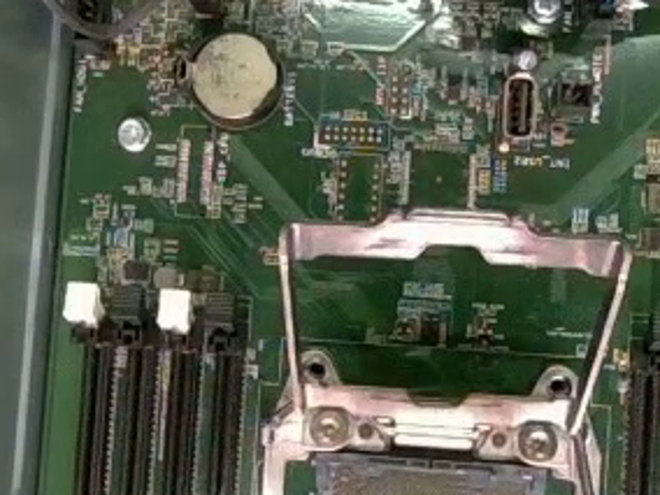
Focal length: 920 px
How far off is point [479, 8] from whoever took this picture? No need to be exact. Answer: The depth of point [479, 8] is 21 centimetres.
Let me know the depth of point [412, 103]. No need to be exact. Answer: The distance from the camera to point [412, 103] comes out to 21 centimetres.
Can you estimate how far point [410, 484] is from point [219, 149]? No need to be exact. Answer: The distance separating point [219, 149] and point [410, 484] is roughly 9 centimetres.
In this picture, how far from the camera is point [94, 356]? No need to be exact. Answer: The distance between the lens and point [94, 356] is 21 centimetres.
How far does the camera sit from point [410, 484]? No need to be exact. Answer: Measured from the camera, point [410, 484] is 20 centimetres away.
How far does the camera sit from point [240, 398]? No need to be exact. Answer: The estimated depth of point [240, 398] from the camera is 21 centimetres.
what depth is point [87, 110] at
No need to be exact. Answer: From where the picture was taken, point [87, 110] is about 22 centimetres away.
